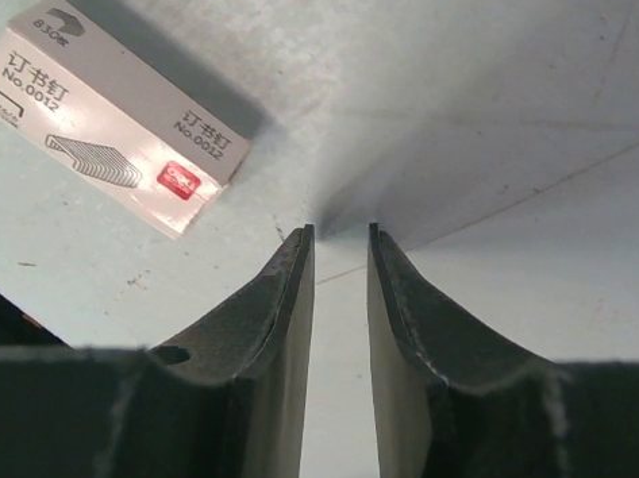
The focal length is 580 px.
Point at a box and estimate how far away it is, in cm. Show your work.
Pixel: (88, 101)
Endpoints: (3, 38), (217, 194)
Size in pixels = √((217 − 3)² + (194 − 38)²) = 265 px
Actual size ≈ 5.3 cm
Distance = focal length × actual size ÷ size in pixels = 580 × 5.3 ÷ 265 = 11.6 cm
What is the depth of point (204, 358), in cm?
7.0
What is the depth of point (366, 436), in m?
0.209
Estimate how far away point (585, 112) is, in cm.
11.8
